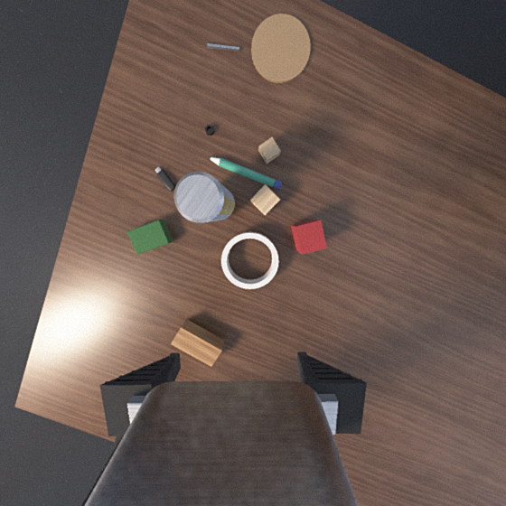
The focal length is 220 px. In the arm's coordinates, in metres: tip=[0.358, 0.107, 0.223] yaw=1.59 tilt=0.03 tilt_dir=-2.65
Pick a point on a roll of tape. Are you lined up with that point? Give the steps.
Roll of tape: pixel (243, 281)
Going straight down, the gripper lands at: (247, 278)
Offset right in the picture ≈ -0.007 m
Offset up in the picture ≈ -0.001 m
Picture right, in the arm's axes = (cos(yaw), sin(yaw)) = (cos(1.59), sin(1.59)) = (-0.019, 1.000)
Picture up, in the arm's axes = (-sin(yaw), cos(yaw)) = (-1.000, -0.019)
Move = offset right × picture right + offset up × picture up = -0.007 × (-0.019, 1.000) + (-0.001) × (-1.000, -0.019) = (0.001, -0.007) m
New position = tip + move = (0.358, 0.107) + (0.001, -0.007) = (0.359, 0.100) m
Distance to move = √(0.001² + (-0.007)²) = 0.007 m
Lined up (within 0.02 m)? 0.007 < 0.02, so yes
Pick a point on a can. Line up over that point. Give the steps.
Can: pixel (202, 198)
Going straight down, the gripper lands at: (247, 278)
Offset right in the picture ≈ -0.042 m
Offset up in the picture ≈ 0.127 m
Picture right, in the arm's axes = (cos(yaw), sin(yaw)) = (cos(1.59), sin(1.59)) = (-0.019, 1.000)
Picture up, in the arm's axes = (-sin(yaw), cos(yaw)) = (-1.000, -0.019)
Move = offset right × picture right + offset up × picture up = -0.042 × (-0.019, 1.000) + 0.127 × (-1.000, -0.019) = (-0.126, -0.044) m
New position = tip + move = (0.358, 0.107) + (-0.126, -0.044) = (0.232, 0.063) m
Distance to move = √((-0.126)² + (-0.044)²) = 0.133 m
Lined up before moving (within 0.02 m)? 0.133 ≥ 0.02, so no
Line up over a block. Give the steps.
Block: pixel (309, 236)
Going straight down, the gripper lands at: (247, 278)
Offset right in the picture ≈ 0.094 m
Offset up in the picture ≈ 0.078 m
Picture right, in the arm's axes = (cos(yaw), sin(yaw)) = (cos(1.59), sin(1.59)) = (-0.019, 1.000)
Picture up, in the arm's axes = (-sin(yaw), cos(yaw)) = (-1.000, -0.019)
Move = offset right × picture right + offset up × picture up = 0.094 × (-0.019, 1.000) + 0.078 × (-1.000, -0.019) = (-0.080, 0.093) m
New position = tip + move = (0.358, 0.107) + (-0.080, 0.093) = (0.278, 0.200) m
Distance to move = √((-0.080)² + 0.093²) = 0.123 m
Lined up before moving (within 0.02 m)? 0.123 ≥ 0.02, so no
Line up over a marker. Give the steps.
Marker: pixel (247, 173)
Going straight down, the gripper lands at: (247, 278)
Offset right in the picture ≈ 0.000 m
Offset up in the picture ≈ 0.174 m
Picture right, in the arm's axes = (cos(yaw), sin(yaw)) = (cos(1.59), sin(1.59)) = (-0.019, 1.000)
Picture up, in the arm's axes = (-sin(yaw), cos(yaw)) = (-1.000, -0.019)
Move = offset right × picture right + offset up × picture up = 0.000 × (-0.019, 1.000) + 0.174 × (-1.000, -0.019) = (-0.174, -0.003) m
New position = tip + move = (0.358, 0.107) + (-0.174, -0.003) = (0.184, 0.104) m
Distance to move = √((-0.174)² + (-0.003)²) = 0.174 m
Lined up before moving (within 0.02 m)? 0.174 ≥ 0.02, so no
